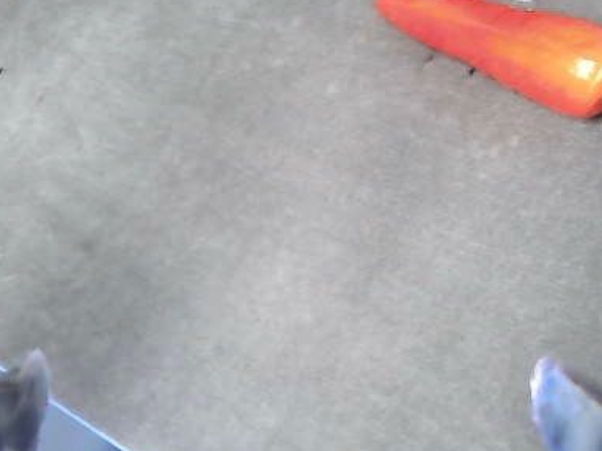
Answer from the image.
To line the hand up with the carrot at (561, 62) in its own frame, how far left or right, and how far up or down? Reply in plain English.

Aligning the claw with the carrot at (561, 62) in the end effector's frame takes 12.1 centimetres to the right and 3.1 centimetres up.

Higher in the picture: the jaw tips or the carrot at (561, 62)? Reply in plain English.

The carrot at (561, 62) is higher in the picture.

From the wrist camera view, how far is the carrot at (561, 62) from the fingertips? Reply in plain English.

From the fingertips, the distance to the carrot comes to 24.9 centimetres.

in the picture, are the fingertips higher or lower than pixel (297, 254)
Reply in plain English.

In the picture, the fingertips appear lower than pixel (297, 254).

